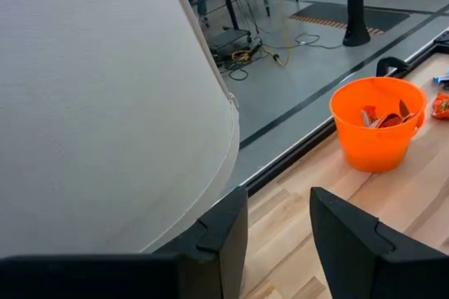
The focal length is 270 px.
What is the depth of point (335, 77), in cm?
231.3
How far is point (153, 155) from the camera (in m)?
0.158
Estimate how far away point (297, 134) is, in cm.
192.0
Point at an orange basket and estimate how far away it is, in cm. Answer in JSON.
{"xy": [374, 145], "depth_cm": 42.7}
